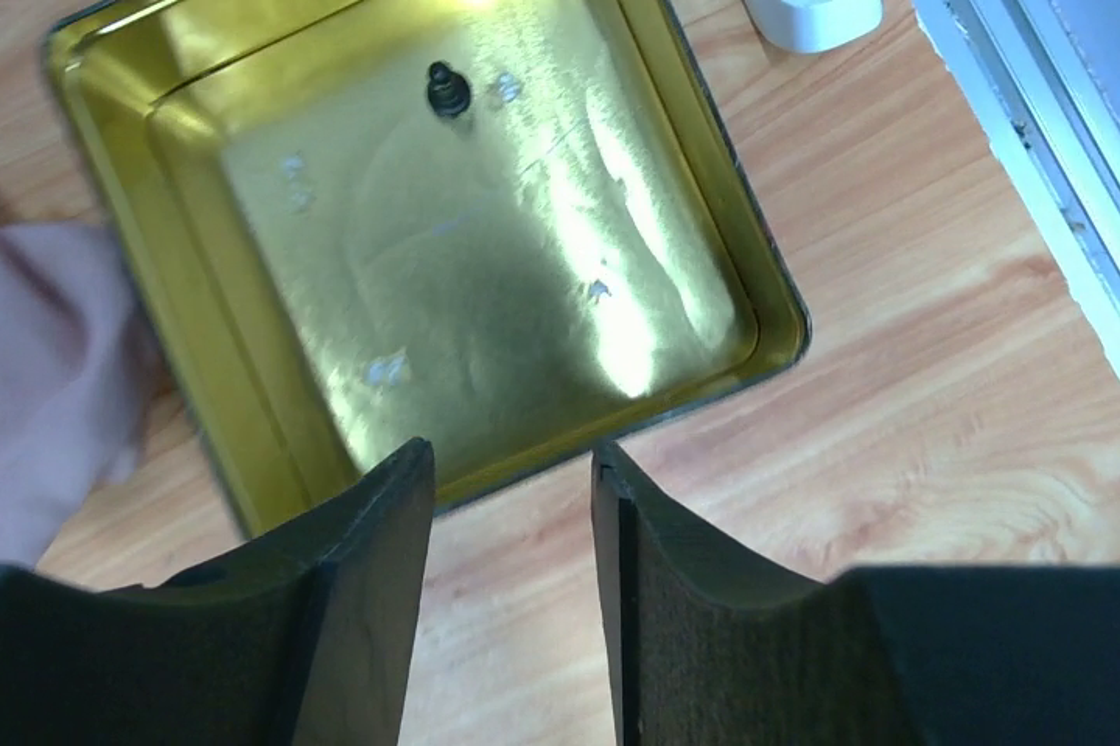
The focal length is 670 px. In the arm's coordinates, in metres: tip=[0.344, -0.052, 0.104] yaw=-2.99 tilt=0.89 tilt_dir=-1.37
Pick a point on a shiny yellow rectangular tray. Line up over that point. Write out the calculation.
Shiny yellow rectangular tray: at (487, 280)
Where the gripper would land: (537, 430)
Gap right in the picture ≈ -0.017 m
Gap up in the picture ≈ 0.051 m
Picture right, in the arm's axes = (cos(yaw), sin(yaw)) = (cos(-2.99), sin(-2.99)) = (-0.989, -0.151)
Picture up, in the arm's axes = (-sin(yaw), cos(yaw)) = (0.151, -0.989)
Move = gap right * picture right + gap up * picture up = -0.017 * (-0.989, -0.151) + 0.051 * (0.151, -0.989) = (0.025, -0.048) m
Goal = tip + move = (0.344, -0.052) + (0.025, -0.048) = (0.369, -0.100) m
Length of the move = sqrt(0.025^2 + (-0.048)^2) = 0.054 m
Lined up before the move (within 0.02 m)? 0.054 >= 0.02, so no
